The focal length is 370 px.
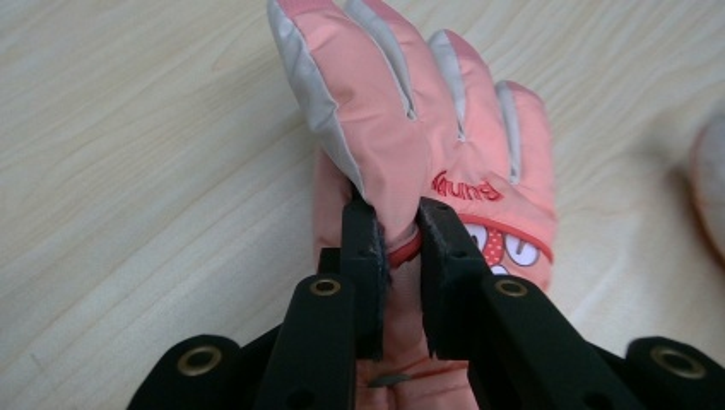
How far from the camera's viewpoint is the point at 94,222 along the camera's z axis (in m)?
0.152

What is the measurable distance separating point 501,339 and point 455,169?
6.8cm

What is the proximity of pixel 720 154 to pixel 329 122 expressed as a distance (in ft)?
0.538

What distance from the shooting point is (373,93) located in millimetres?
97

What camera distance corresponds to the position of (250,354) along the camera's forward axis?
0.063 metres

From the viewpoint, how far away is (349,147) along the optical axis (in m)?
0.095

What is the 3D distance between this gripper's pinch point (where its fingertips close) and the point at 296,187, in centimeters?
6.4

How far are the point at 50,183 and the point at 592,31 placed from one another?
0.908 feet

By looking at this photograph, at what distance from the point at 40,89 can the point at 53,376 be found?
127 millimetres

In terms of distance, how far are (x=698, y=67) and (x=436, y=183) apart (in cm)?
19.2

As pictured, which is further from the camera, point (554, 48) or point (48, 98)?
point (554, 48)

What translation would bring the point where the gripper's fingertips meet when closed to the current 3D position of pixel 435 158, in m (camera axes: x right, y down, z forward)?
(0.012, -0.021, 0.002)

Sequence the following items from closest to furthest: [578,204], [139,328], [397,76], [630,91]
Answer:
[397,76], [139,328], [578,204], [630,91]

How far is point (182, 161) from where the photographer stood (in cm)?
16.2

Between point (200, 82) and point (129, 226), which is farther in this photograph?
point (200, 82)

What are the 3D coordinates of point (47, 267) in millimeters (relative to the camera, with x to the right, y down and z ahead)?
(-124, 25, 145)

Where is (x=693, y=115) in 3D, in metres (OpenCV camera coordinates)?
(0.170, -0.046, 0.188)

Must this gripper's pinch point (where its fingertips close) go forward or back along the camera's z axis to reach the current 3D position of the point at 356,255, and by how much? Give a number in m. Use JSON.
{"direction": "back", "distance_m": 0.034}

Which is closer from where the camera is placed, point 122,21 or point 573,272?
point 573,272

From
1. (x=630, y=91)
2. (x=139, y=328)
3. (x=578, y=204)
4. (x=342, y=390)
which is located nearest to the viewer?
(x=342, y=390)

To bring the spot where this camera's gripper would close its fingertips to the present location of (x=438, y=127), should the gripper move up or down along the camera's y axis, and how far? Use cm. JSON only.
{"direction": "up", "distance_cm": 3.1}

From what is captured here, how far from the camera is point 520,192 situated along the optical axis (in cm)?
13.7

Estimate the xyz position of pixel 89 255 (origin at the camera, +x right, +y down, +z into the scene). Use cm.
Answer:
(-10.9, 2.1, 14.7)

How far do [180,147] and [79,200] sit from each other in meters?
0.046

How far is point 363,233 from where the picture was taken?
8.7 cm

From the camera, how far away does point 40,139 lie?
162mm

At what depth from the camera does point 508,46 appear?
0.194 meters
